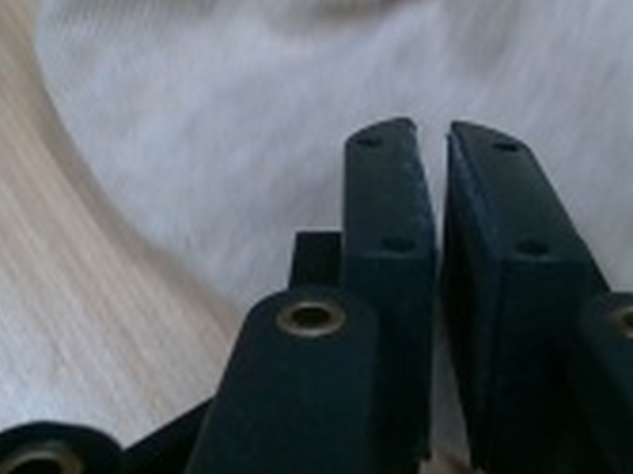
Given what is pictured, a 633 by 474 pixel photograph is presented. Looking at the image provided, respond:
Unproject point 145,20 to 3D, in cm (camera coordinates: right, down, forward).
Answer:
(-2.5, -3.2, 12.1)

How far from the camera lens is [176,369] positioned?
118mm

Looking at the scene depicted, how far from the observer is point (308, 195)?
10.5cm

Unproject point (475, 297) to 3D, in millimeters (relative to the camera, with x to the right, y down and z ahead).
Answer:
(16, 6, 82)

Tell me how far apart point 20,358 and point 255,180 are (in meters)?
0.04

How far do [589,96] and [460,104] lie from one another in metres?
0.02

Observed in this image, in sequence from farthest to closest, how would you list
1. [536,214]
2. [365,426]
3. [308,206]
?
1. [308,206]
2. [536,214]
3. [365,426]

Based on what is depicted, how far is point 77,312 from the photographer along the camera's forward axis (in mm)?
122

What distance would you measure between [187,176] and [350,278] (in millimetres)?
41

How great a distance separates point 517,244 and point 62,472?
43mm

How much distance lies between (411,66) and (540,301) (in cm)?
5.0

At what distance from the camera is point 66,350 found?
12.0cm

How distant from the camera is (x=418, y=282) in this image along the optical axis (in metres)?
0.08

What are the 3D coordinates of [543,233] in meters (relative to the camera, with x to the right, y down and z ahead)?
(0.022, 0.000, 0.077)

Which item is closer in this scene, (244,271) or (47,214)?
(244,271)

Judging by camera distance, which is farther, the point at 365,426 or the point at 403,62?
the point at 403,62

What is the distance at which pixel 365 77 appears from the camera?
0.371ft

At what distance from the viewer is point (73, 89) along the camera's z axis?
12.5 centimetres

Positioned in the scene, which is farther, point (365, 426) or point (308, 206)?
point (308, 206)

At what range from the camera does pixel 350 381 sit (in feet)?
0.21

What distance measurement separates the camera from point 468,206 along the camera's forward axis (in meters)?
0.09

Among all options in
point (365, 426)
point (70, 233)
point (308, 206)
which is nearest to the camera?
point (365, 426)

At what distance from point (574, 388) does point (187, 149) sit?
6.2 centimetres
